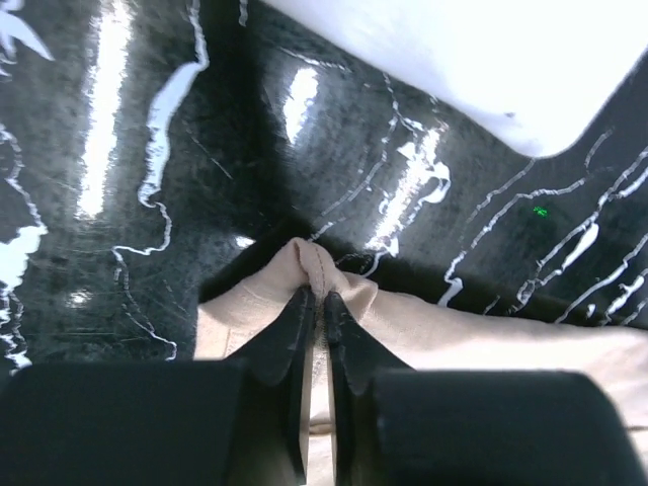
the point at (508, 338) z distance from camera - 208 mm
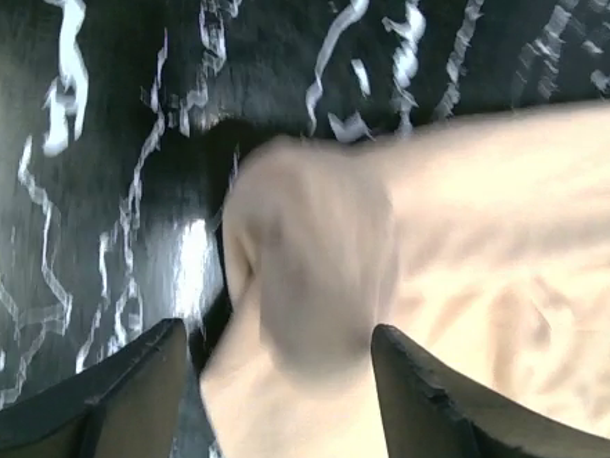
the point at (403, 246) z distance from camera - 222 mm
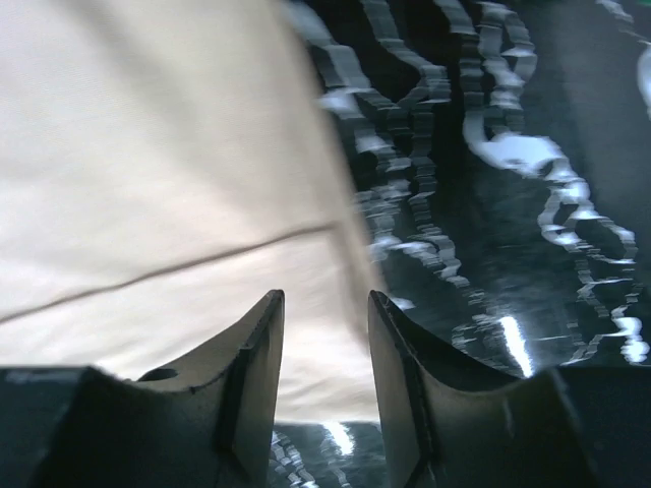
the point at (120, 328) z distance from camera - 247 mm
